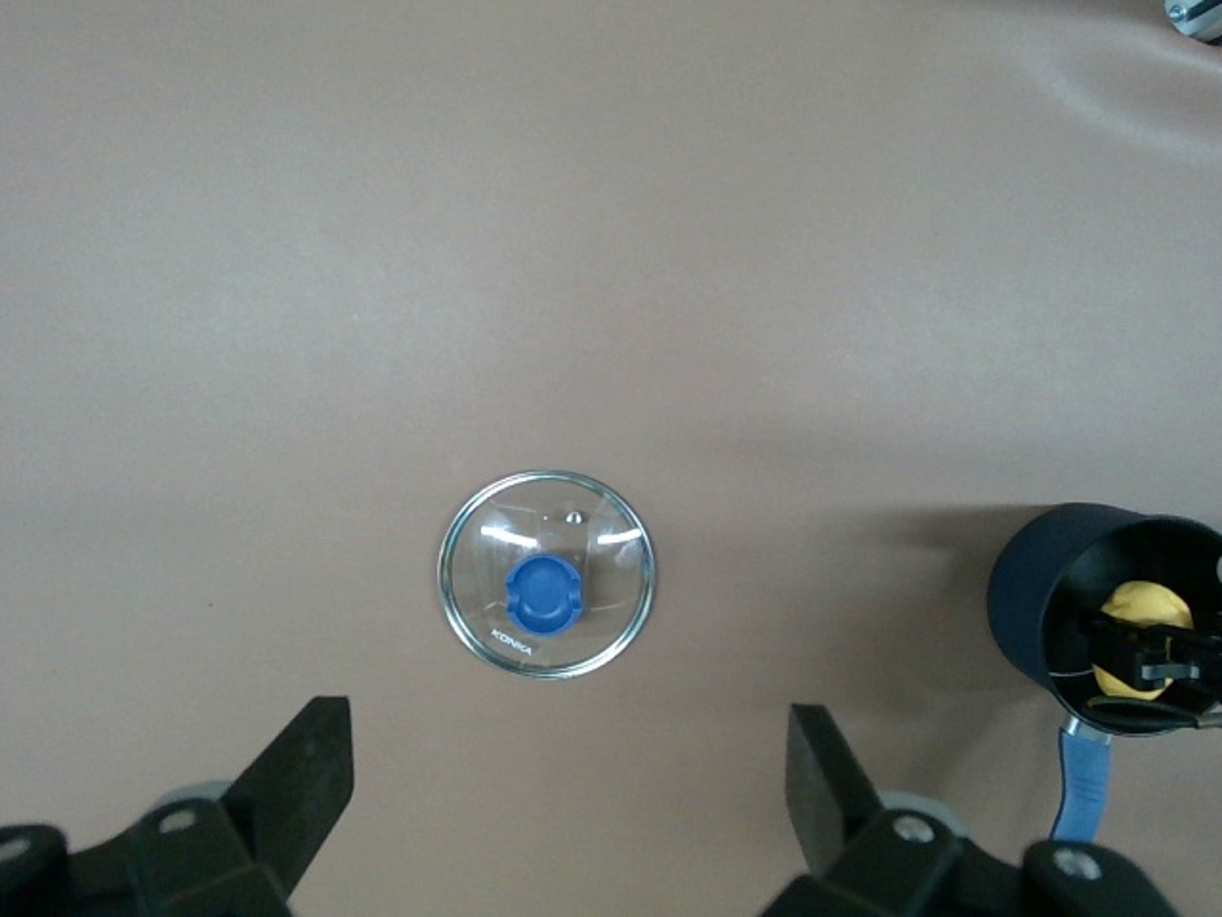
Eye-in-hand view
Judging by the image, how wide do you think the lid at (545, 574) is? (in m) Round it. About 0.17 m.
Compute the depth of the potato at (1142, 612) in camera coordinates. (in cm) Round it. It's roughly 52 cm from the lens.
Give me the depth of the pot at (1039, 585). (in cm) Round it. 55 cm or so.
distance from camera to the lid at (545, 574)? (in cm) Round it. About 53 cm from the camera.
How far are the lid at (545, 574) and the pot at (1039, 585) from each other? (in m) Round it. 0.37 m
